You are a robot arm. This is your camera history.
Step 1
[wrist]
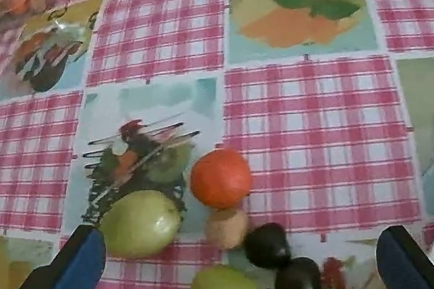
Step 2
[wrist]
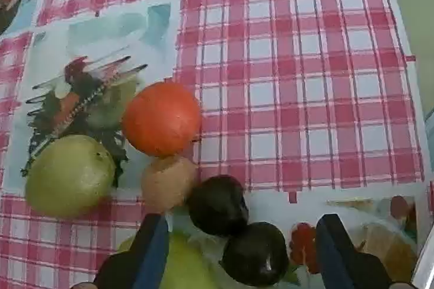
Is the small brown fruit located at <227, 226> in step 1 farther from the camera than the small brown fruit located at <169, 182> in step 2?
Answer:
Yes.
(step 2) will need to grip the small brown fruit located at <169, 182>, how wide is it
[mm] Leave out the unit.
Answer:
24
